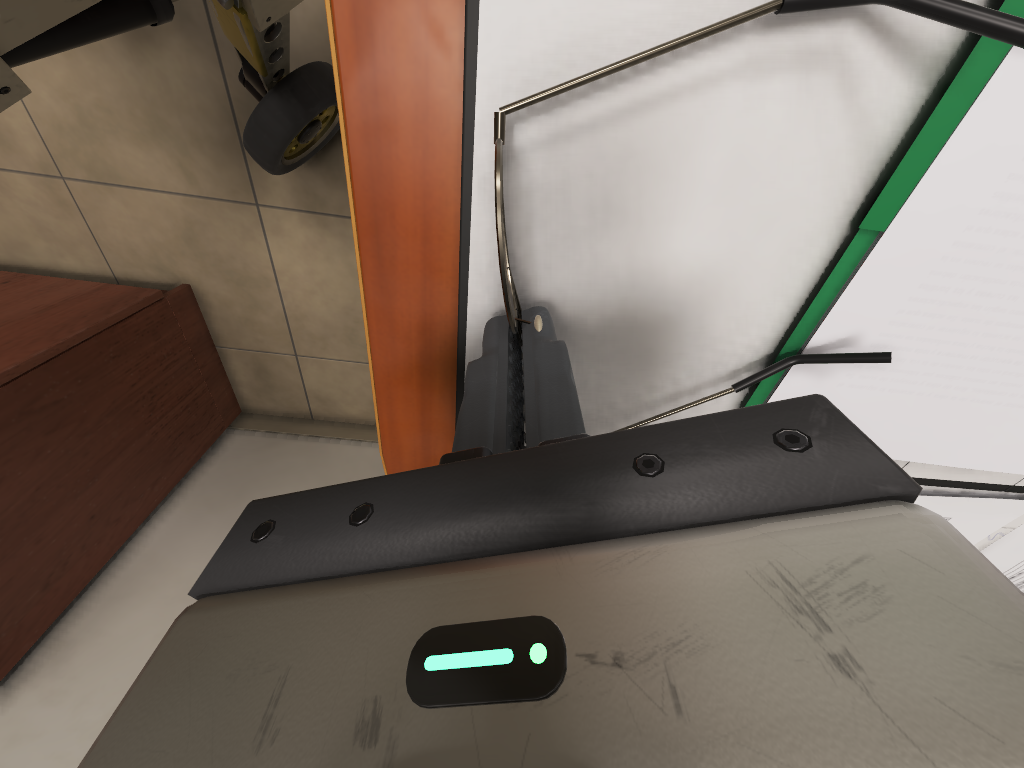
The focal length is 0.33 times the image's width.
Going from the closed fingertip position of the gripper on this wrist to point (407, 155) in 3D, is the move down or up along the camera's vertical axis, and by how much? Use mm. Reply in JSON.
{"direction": "up", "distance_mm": 56}

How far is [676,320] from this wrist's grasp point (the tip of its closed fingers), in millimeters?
66

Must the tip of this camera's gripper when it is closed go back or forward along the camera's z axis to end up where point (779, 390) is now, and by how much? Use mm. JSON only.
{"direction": "forward", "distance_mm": 19}

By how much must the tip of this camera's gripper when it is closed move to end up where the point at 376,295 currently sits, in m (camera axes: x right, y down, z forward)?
(-0.060, -0.016, 0.002)

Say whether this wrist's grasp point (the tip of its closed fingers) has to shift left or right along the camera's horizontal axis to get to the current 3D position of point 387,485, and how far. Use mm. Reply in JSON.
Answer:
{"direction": "left", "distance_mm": 28}

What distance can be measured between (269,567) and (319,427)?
126.5cm

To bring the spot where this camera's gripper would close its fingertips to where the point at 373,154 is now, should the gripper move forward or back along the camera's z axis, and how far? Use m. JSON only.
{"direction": "back", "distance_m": 0.028}

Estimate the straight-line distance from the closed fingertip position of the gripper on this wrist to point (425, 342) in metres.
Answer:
0.046

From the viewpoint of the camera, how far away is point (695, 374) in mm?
174

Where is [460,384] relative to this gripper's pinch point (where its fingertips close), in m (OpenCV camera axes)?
(-0.029, 0.021, 0.027)

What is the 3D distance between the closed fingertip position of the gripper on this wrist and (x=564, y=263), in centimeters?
3.2

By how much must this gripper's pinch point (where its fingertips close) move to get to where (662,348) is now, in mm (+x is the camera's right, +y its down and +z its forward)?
(63, 5, 14)

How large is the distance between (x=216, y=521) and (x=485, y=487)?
45.60 inches

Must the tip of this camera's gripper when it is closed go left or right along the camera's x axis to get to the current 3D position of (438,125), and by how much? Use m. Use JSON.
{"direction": "left", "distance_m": 0.028}

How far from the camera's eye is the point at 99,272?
91.8cm

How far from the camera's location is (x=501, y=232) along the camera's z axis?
0.324 feet

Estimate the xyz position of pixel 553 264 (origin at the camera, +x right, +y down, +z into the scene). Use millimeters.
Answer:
(16, -46, 143)

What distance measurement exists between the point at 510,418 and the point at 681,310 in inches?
3.81

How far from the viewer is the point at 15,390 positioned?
609 millimetres

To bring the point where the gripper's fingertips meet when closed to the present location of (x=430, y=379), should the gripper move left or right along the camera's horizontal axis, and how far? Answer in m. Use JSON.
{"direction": "left", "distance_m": 0.043}
